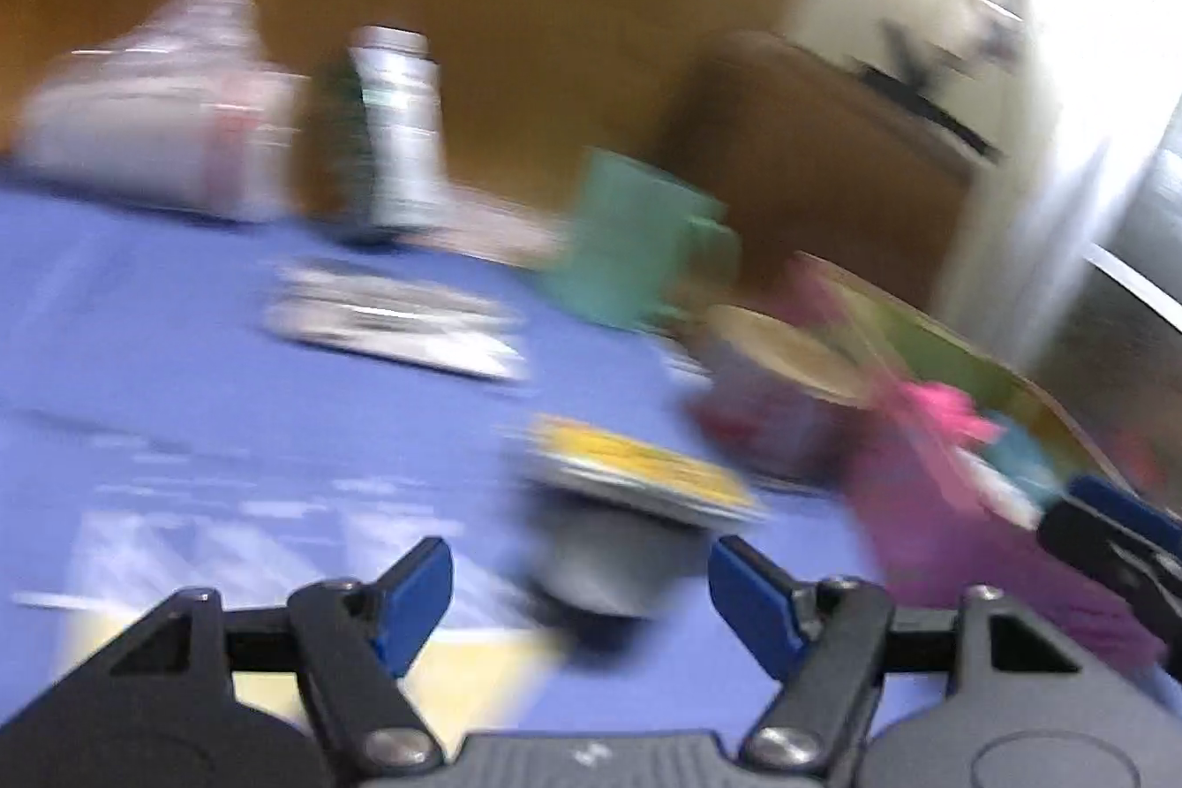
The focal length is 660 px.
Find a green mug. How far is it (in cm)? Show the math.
Position in the image: (645, 230)
Endpoints: (620, 327), (676, 179)
Size in the image = sqrt((676 - 620)^2 + (327 - 179)^2) = 158 px
Physical size ≈ 9.3 cm
Distance = focal length * physical size / size in the image = 660 * 9.3 / 158 = 38.8 cm
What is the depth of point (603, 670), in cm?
17.4
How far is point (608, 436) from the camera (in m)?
0.242
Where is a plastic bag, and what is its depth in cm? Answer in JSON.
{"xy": [175, 114], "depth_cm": 25.4}
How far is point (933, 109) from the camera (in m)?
0.495
